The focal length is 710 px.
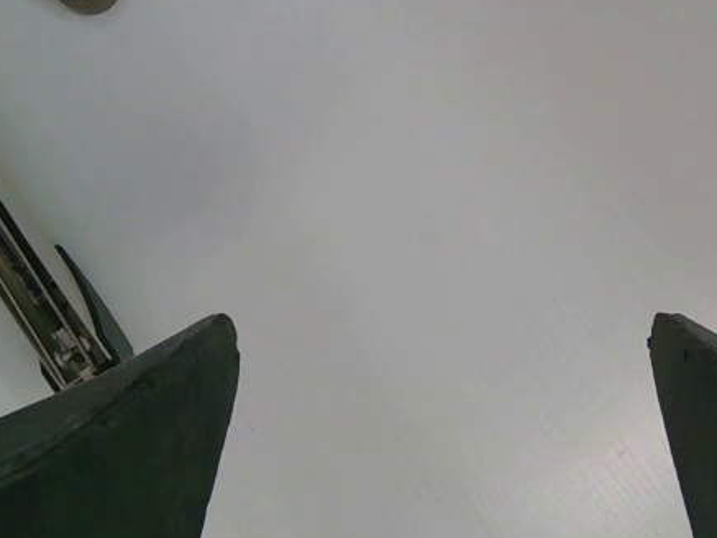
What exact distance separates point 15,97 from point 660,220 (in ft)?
0.96

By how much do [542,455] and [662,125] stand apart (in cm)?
16.6

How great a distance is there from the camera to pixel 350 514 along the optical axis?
12.51 inches

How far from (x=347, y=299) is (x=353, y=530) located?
0.334 feet

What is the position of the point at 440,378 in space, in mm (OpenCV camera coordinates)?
(38, 49, 319)

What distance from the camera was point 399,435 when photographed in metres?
0.32

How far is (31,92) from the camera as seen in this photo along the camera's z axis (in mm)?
321

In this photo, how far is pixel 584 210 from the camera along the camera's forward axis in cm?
32.0

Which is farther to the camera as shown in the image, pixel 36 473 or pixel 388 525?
pixel 388 525

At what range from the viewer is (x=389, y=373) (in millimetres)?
319

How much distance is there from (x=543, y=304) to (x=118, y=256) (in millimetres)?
188

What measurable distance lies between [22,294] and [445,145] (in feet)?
0.62

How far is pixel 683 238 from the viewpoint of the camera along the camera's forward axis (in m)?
0.32

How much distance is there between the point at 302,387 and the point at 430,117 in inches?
5.28

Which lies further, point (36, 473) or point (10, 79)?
point (10, 79)

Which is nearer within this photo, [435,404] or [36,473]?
[36,473]

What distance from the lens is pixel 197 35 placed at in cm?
32.2

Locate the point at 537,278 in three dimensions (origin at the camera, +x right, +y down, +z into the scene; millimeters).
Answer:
(83, 4, 320)

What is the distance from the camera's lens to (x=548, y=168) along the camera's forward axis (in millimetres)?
321

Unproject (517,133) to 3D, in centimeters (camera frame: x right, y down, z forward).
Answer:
(7.4, -6.3, 32.1)

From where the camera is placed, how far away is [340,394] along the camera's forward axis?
31.9 centimetres
